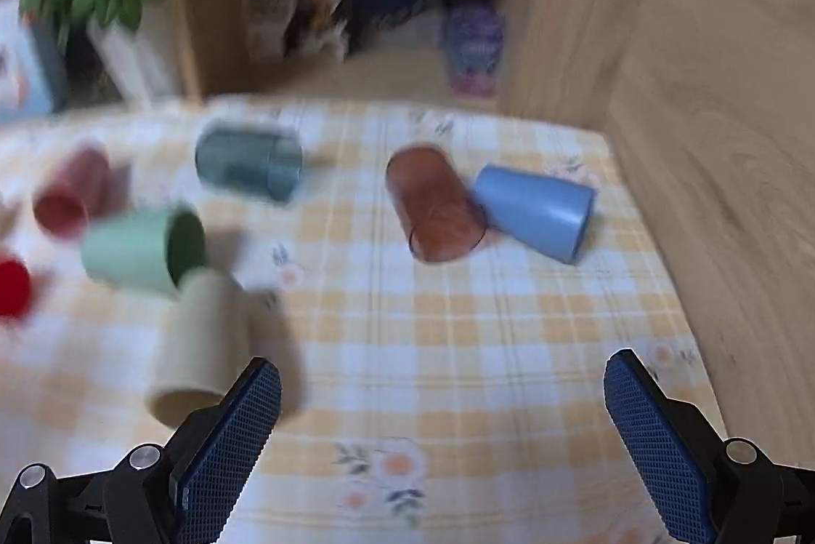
Operator: If the robot collected items in top-down order as shown in the photo, which of the beige cup @ (205, 351) or the red cup @ (84, 190) would be collected earlier?
Robot: The red cup
Operator: Does nudging the translucent brown cup @ (444, 226) on its right side, as the camera sees it, move it farther or closer, relative to the beige cup @ (205, 351)?
Robot: Closer
Operator: To correct an aim that landed on the green cup @ (145, 249) when the translucent brown cup @ (444, 226) was the target, which way in the image should it move, right or left?
Robot: Right
Operator: Does a tool sliding straight from the blue cup @ (545, 213) to the red cup @ (84, 190) move toward the image's left edge?
Robot: Yes
Operator: Would a robot be mistaken if it reported that the blue cup @ (545, 213) appears left of the beige cup @ (205, 351) in the camera image?
Robot: Yes
Operator: If depth is the z coordinate along the optical axis, pointing away from the lens, is the depth of the beige cup @ (205, 351) higher than that of the blue cup @ (545, 213)?
Robot: No
